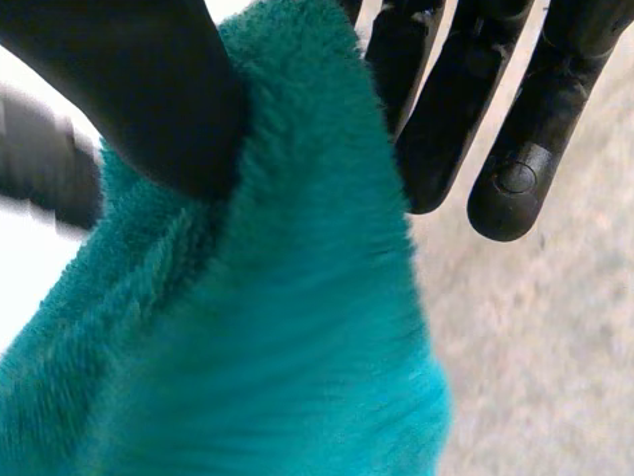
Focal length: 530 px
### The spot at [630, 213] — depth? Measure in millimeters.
615

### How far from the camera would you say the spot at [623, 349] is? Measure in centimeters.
59.3

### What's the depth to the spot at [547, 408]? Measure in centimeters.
61.9

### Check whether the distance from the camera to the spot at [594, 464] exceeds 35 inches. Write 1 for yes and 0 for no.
0

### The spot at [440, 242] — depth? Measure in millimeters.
715

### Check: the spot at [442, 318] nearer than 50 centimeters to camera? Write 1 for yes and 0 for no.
0

